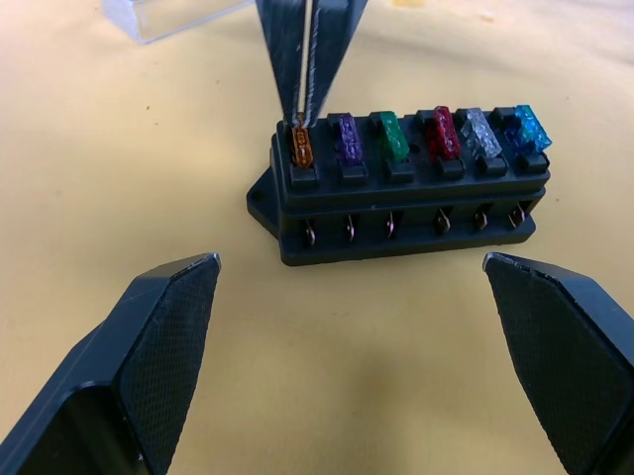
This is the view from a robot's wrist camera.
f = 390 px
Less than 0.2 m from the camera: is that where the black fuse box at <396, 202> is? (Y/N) Y
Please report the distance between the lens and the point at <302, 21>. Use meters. 0.094 m.
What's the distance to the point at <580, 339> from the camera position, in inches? The point at <580, 339> sits about 2.6 in away.
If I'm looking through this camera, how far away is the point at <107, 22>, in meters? 0.210 m.
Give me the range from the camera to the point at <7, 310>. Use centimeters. Somewhere near 12.1 cm.
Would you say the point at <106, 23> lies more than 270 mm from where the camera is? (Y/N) N
